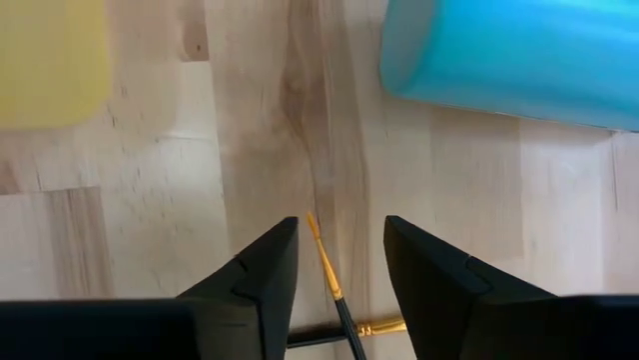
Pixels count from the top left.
<question>How should I move, left or right, to get my gripper in line with the light blue bottle near (509, 55)?</question>
<answer>Should be right.</answer>
<question>My fingers vs the thin brush near (326, 262): how far apart, left to right?</question>
<answer>My estimate is 0.7 cm to the left.</answer>
<question>To point directly at the thin brush near (326, 262), which way does the arm need to shift in the wrist camera view, upward or downward?</question>
<answer>Move the hand down.</answer>
<question>the depth at the thin brush near (326, 262)?</question>
<answer>About 13.4 cm from the camera.</answer>
